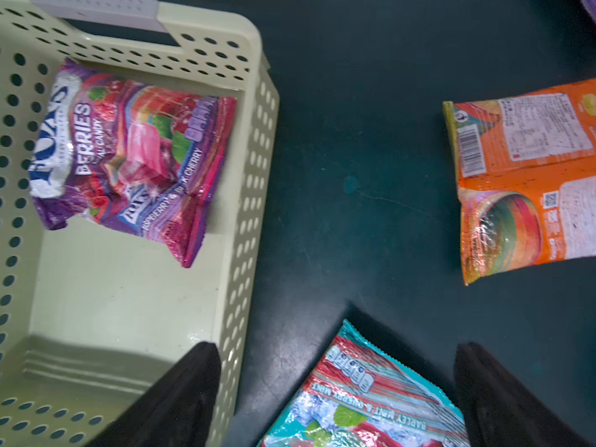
Operator: Would the horizontal pixel coordinate of the centre be larger than that of the orange bag located at (x=565, y=191)?
Robot: no
Operator: If this photo were placed immediately to the left of another photo, would the basket located at (x=60, y=318) be closer to the join than to this photo's outer edge?
Robot: no
